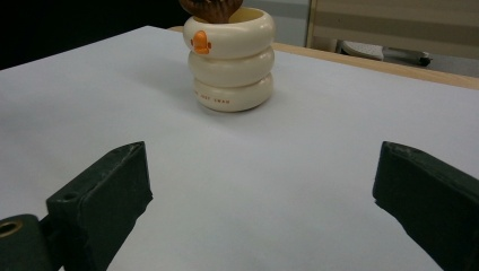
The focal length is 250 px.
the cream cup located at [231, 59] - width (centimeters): 10
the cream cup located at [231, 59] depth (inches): 10
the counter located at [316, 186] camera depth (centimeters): 20
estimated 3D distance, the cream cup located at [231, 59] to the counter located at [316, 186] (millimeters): 151
